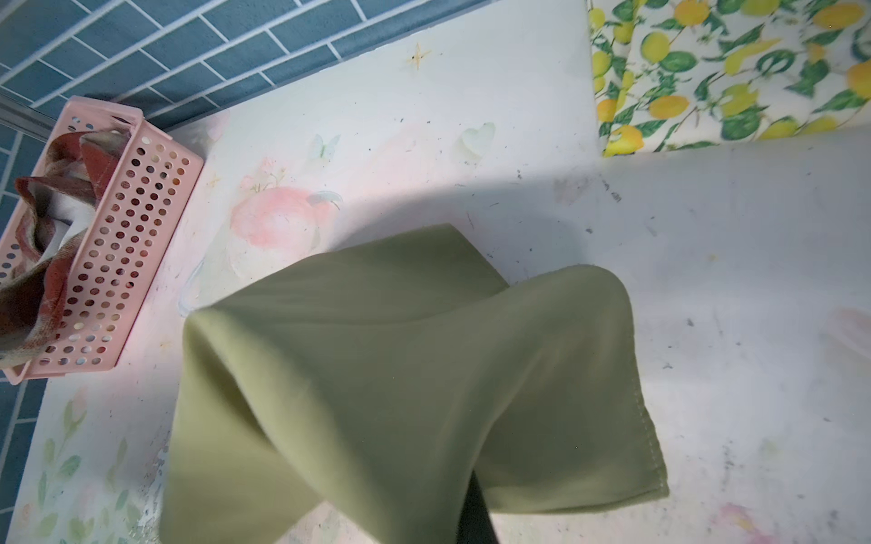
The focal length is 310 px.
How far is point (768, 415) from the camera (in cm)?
18.8
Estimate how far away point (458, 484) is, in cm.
7.6
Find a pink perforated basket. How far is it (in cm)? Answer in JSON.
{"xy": [140, 208], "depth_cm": 40.4}
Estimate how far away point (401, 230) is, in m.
0.309
